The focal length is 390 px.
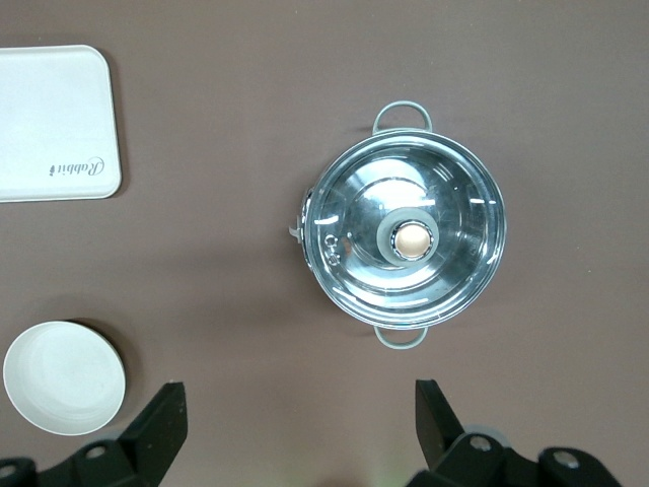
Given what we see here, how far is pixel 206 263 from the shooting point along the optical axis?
2.030 ft

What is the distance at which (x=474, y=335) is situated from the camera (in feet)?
2.053

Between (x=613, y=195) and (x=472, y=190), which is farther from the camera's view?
(x=613, y=195)

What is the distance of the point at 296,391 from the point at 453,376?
0.259 m

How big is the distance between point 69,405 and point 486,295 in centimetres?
71.4

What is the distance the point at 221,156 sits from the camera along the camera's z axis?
591mm

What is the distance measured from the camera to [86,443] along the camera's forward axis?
2.218 feet

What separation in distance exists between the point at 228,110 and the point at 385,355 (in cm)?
45.3

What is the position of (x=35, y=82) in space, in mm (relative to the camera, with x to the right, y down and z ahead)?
(-431, -241, 576)

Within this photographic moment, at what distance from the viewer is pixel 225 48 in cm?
56.6

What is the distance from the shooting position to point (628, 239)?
1.951ft

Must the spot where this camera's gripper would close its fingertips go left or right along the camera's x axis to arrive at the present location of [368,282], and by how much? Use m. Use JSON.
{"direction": "right", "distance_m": 0.067}

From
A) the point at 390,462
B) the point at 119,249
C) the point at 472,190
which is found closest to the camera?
the point at 472,190

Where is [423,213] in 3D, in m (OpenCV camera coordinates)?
(0.106, -0.035, 0.434)

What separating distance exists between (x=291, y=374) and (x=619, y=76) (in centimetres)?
66.5

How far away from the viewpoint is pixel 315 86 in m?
0.572

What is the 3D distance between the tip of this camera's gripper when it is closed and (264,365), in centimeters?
50.8

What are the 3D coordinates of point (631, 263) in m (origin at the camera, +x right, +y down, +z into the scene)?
(0.470, 0.028, 0.600)

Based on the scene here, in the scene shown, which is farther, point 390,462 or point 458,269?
point 390,462

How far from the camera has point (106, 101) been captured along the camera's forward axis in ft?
1.901

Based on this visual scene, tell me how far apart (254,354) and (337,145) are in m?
0.358

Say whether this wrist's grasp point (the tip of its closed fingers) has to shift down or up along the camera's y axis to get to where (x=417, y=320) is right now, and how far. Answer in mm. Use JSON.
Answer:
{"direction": "down", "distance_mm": 34}

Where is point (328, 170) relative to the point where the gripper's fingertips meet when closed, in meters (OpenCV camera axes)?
(0.012, -0.148, 0.305)

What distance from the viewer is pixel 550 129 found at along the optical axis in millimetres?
572

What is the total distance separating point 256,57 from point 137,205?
0.288 metres

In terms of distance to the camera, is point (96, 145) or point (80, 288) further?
point (80, 288)

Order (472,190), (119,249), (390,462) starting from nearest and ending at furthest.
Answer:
(472,190), (119,249), (390,462)
